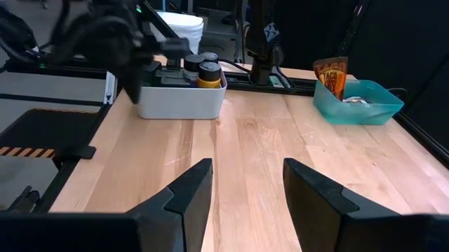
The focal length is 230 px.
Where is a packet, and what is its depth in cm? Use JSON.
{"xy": [330, 67], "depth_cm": 55.9}
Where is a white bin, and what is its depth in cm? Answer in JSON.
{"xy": [186, 24], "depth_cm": 184.8}
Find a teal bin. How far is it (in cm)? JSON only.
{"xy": [342, 113], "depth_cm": 54.1}
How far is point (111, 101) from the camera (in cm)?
50.3
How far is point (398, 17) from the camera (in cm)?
110.3
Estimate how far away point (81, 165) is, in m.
0.36
